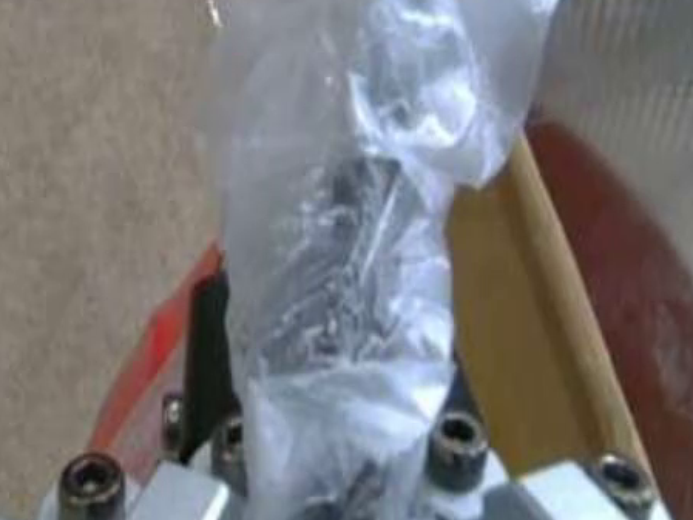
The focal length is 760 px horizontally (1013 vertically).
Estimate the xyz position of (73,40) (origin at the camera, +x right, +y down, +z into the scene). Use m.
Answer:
(-0.204, -0.123, 0.540)

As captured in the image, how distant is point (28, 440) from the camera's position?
0.432 metres

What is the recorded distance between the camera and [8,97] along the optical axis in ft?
1.629

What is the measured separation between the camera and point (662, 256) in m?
0.225

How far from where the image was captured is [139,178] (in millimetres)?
532

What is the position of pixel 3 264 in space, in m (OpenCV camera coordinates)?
(-0.219, 0.002, 0.458)

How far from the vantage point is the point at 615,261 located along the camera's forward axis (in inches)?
8.95

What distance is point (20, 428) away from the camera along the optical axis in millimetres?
431

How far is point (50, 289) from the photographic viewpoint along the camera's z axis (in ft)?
1.539

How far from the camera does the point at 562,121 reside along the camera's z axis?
0.729 feet

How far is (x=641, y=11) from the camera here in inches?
7.84
